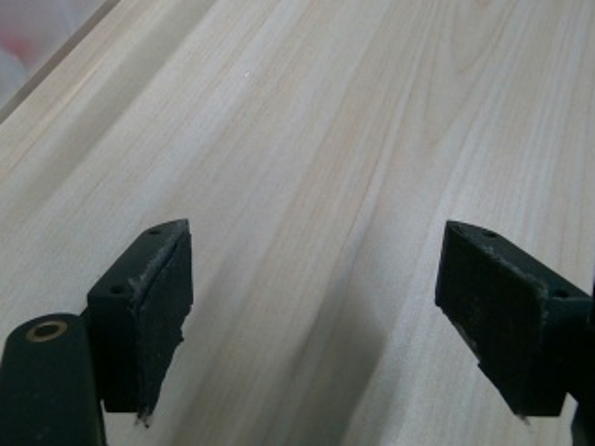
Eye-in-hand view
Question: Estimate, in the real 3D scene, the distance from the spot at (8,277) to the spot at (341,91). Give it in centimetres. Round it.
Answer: 13

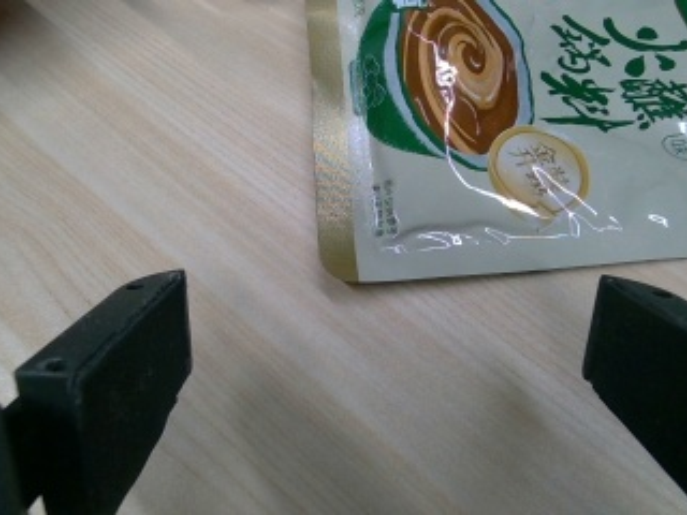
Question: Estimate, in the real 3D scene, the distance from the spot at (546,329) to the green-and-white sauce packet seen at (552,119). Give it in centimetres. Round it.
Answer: 6

